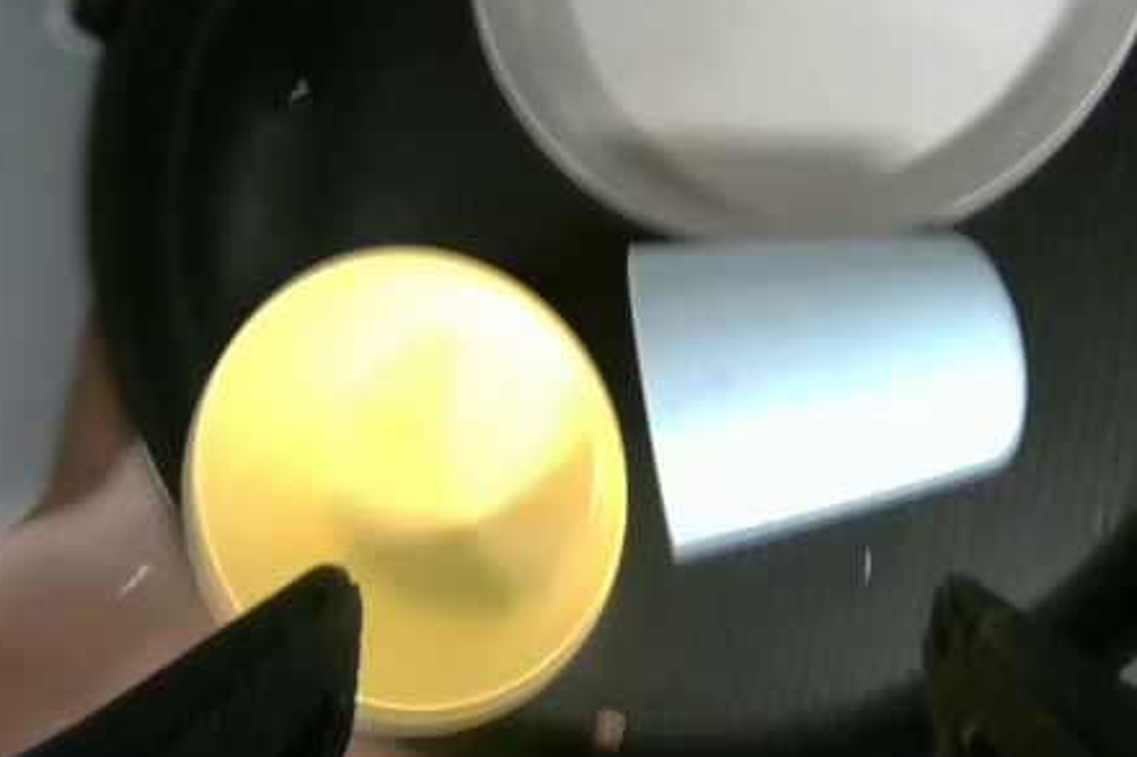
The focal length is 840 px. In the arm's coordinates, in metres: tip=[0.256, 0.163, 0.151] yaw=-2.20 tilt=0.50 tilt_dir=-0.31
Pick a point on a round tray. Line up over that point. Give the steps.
Round tray: pixel (313, 138)
Spot straight below the gripper: (704, 487)
Offset right in the picture ≈ -0.134 m
Offset up in the picture ≈ 0.096 m
Picture right, in the arm's axes = (cos(yaw), sin(yaw)) = (cos(-2.20), sin(-2.20)) = (-0.589, -0.808)
Picture up, in the arm's axes = (-sin(yaw), cos(yaw)) = (0.808, -0.589)
Move = offset right × picture right + offset up × picture up = -0.134 × (-0.589, -0.808) + 0.096 × (0.808, -0.589) = (0.156, 0.052) m
New position = tip + move = (0.256, 0.163) + (0.156, 0.052) = (0.412, 0.215) m
Distance to move = √(0.156² + 0.052²) = 0.164 m
Already lined up (within 0.02 m)? 0.164 ≥ 0.02, so no
